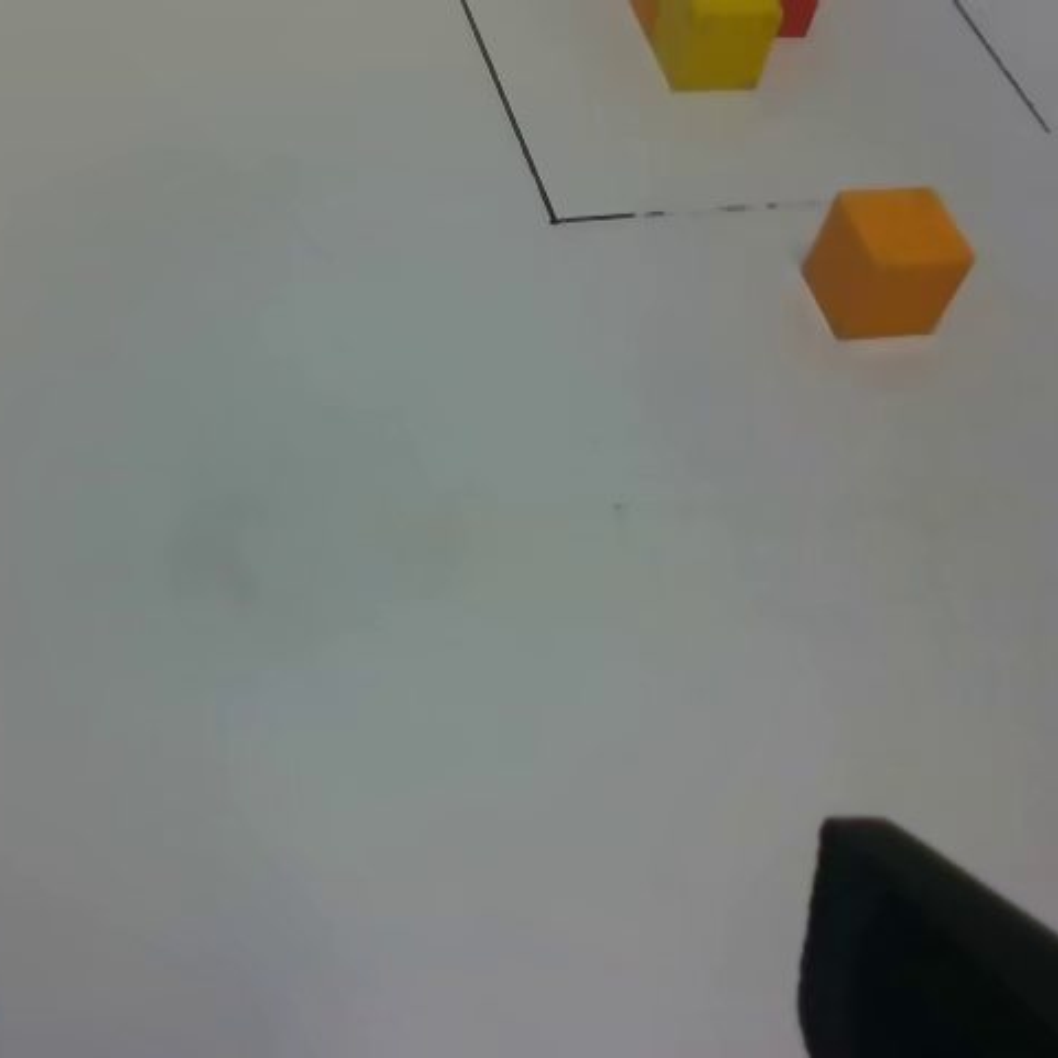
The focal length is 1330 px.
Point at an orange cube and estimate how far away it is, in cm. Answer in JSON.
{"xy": [889, 261], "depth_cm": 48.3}
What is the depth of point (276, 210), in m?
0.530
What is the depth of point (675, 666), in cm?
41.5
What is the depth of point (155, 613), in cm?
41.0
